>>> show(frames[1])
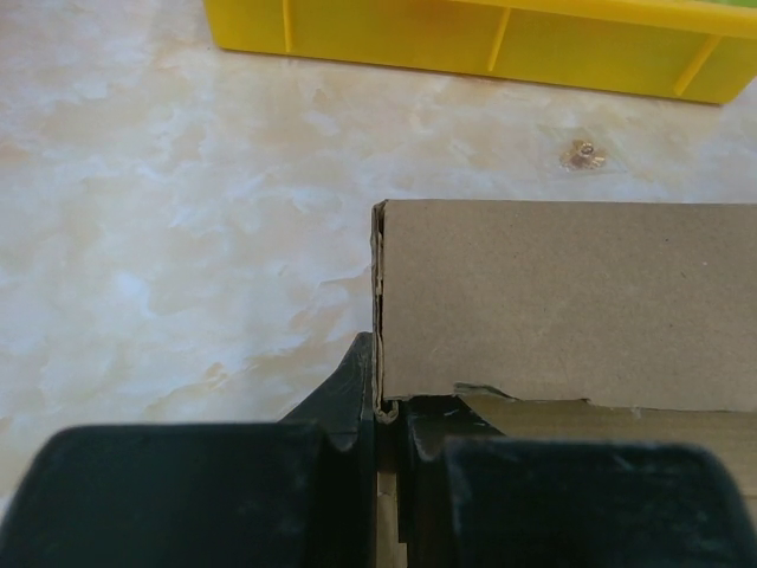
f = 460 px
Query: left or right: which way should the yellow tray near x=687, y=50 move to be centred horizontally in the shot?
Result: left
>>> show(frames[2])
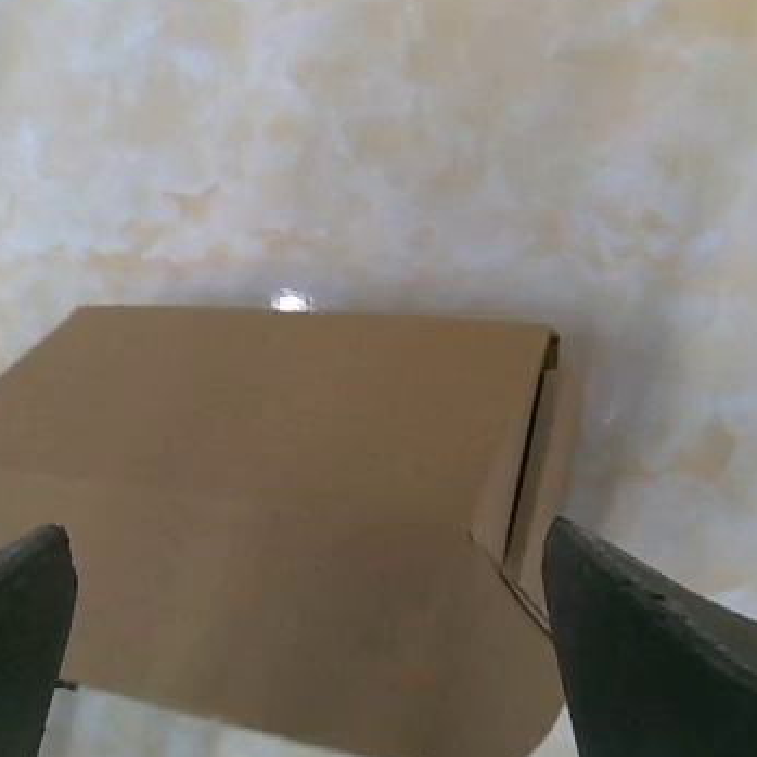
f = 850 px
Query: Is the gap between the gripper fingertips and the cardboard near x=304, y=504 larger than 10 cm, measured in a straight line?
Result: no
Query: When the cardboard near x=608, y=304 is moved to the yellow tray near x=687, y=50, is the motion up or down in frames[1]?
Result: up
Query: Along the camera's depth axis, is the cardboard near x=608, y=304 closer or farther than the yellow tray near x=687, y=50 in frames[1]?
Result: closer
